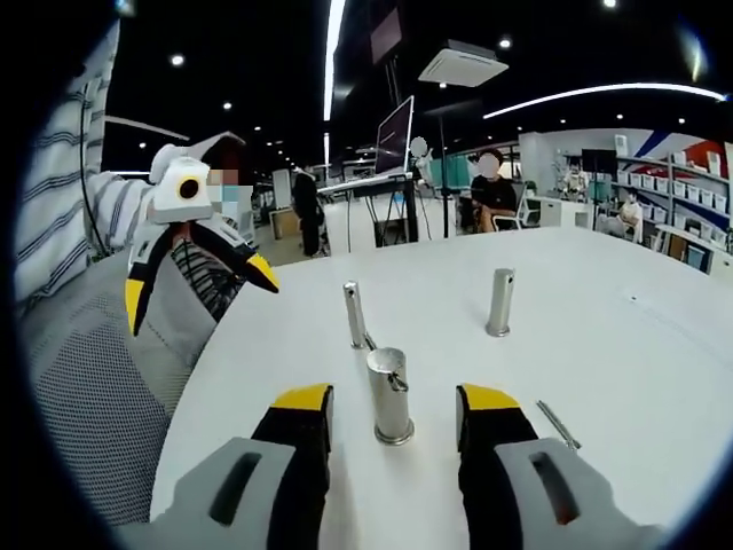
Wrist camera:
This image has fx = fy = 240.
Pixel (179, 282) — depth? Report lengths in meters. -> Approximately 0.256 m
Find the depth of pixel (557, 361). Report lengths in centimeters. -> Approximately 16.9 cm
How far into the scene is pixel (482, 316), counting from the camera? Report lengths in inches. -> Approximately 10.2 in
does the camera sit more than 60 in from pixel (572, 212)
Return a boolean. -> True
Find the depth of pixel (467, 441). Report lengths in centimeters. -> Approximately 6.8 cm
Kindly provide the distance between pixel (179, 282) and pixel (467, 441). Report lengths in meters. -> Approximately 0.376 m
